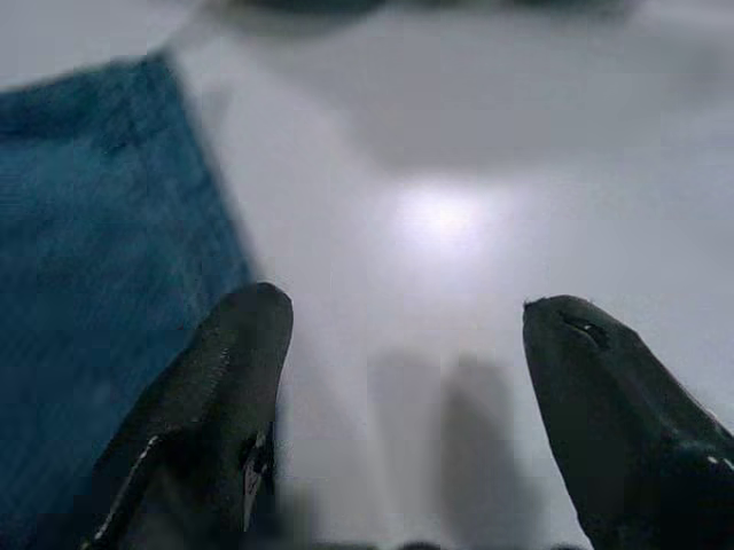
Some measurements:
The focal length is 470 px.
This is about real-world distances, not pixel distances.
- distance pixel (543, 202) to pixel (643, 477): 12.5 cm
- farther of pixel (543, 202) and pixel (249, 429): pixel (543, 202)
- closer one (pixel (546, 252), pixel (445, 450)): pixel (445, 450)
- pixel (334, 445) z-depth: 13.3 cm
- closer to camera (pixel (408, 303) vs pixel (643, 477)): pixel (643, 477)
- 3D dist pixel (334, 445) to pixel (408, 303): 5.1 cm
